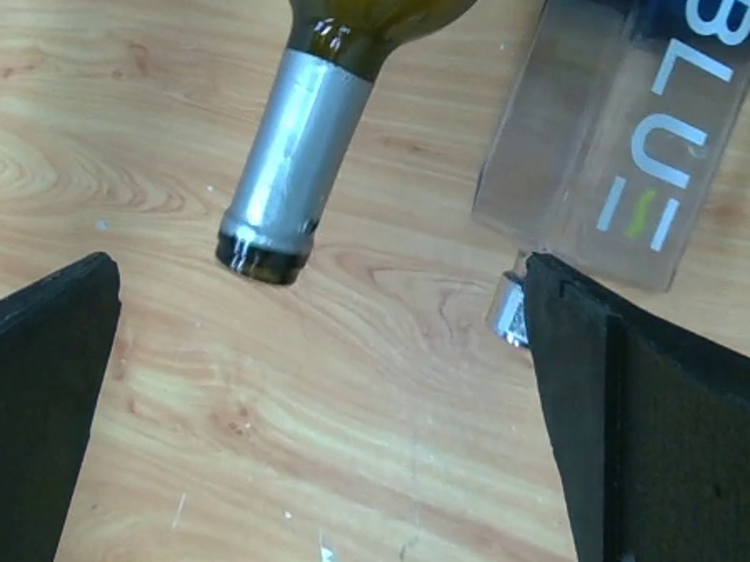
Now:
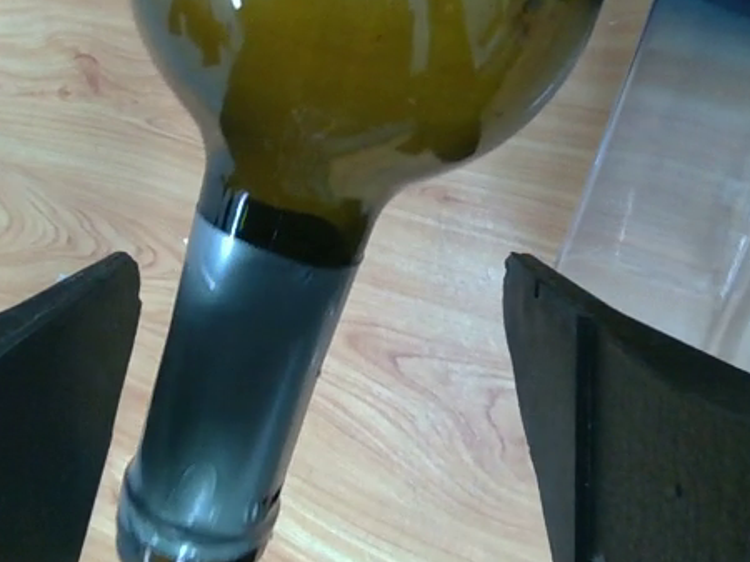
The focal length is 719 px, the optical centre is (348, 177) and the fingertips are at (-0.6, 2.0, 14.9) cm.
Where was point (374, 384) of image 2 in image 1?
[354, 293]
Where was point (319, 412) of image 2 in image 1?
[312, 318]
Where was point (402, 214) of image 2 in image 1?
[380, 160]
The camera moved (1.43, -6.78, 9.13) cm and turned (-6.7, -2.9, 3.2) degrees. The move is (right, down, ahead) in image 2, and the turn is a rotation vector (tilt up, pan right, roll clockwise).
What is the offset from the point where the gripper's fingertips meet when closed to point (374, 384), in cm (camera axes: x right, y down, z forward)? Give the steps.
Match in image 1: (354, 293)
Lens distortion: small
Without the rotation = (354, 293) rotated by (6.7, 2.9, -3.2) degrees = (394, 207)
Disparity in y = 207 - 384 = -177 px
Pixels from centre = 207 - 177 = 30 px
Depth = (focal length * move down - pixels from centre * move ahead) / disparity = (719 * (-6.78) - 30 * 9.13) / (-177) = (-4874.82 - 273.9) / (-177) = -5148.72 / (-177) = 29.1 cm
Right of the camera = (x - centre x) * depth / focal length = (374 - 348) * 29.1 / 719 = 1.1 cm
Down from the camera = (y - centre y) * depth / focal length = (384 - 177) * 29.1 / 719 = 8.4 cm
From the fingertips = (right, down, depth) - fingertips = (1.1, 8.4, 29.1) - (-0.6, 2.0, 14.9) = (1.7, 6.4, 14.2) cm
Is that point where the fingertips would close? no
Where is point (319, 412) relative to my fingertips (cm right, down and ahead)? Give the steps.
Match in image 1: (312, 318)
Lens distortion: small
Without the rotation = (312, 318) rotated by (6.7, 2.9, -3.2) degrees = (354, 233)
Disparity in y = 233 - 412 = -179 px
Pixels from centre = 233 - 177 = 56 px
Depth = (focal length * move down - pixels from centre * move ahead) / disparity = (719 * (-6.78) - 56 * 9.13) / (-179) = (-4874.82 - 511.28) / (-179) = -5386.1 / (-179) = 30.1 cm
Right of the camera = (x - centre x) * depth / focal length = (319 - 348) * 30.1 / 719 = -1.2 cm
Down from the camera = (y - centre y) * depth / focal length = (412 - 177) * 30.1 / 719 = 9.8 cm
From the fingertips = (right, down, depth) - fingertips = (-1.2, 9.8, 30.1) - (-0.6, 2.0, 14.9) = (-0.6, 7.8, 15.2) cm
Is that point where the fingertips would close? no
